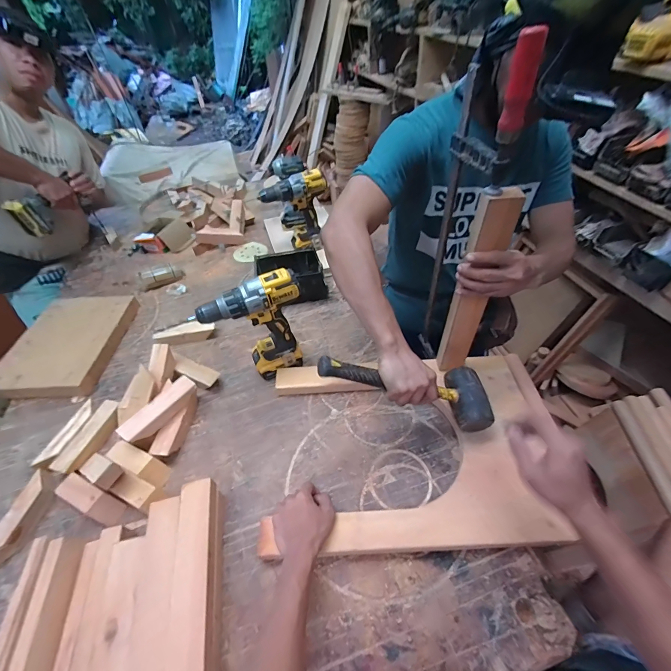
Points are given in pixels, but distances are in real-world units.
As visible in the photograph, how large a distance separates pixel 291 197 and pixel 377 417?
699 millimetres

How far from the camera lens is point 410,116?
0.637 m

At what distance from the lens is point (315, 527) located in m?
0.515

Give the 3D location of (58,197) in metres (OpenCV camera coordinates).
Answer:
(-0.874, -0.437, 1.042)

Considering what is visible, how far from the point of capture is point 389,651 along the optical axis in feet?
1.531

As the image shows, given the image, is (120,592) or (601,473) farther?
(601,473)

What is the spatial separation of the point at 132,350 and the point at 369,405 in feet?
2.162

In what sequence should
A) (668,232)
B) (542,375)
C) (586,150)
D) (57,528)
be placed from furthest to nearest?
(542,375)
(586,150)
(668,232)
(57,528)

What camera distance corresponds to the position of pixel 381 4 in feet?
6.750

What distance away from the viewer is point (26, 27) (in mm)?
930

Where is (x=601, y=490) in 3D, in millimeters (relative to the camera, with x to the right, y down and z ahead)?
(822, 480, 1020)

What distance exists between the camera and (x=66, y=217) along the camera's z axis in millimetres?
1180

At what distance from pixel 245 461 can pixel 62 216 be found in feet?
3.760

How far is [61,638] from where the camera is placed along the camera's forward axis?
0.457 m

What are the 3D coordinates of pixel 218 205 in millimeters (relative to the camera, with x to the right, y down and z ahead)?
(-460, -512, 1295)

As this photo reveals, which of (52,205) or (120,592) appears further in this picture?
(52,205)

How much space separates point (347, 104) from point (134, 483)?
2725 mm

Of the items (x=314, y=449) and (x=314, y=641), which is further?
(x=314, y=449)

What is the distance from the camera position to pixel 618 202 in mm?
1109

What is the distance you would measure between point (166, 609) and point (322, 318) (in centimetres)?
66.9

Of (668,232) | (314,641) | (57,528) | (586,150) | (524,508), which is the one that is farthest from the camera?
(586,150)

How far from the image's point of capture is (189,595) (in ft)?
1.554

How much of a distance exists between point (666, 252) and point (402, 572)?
3.982ft
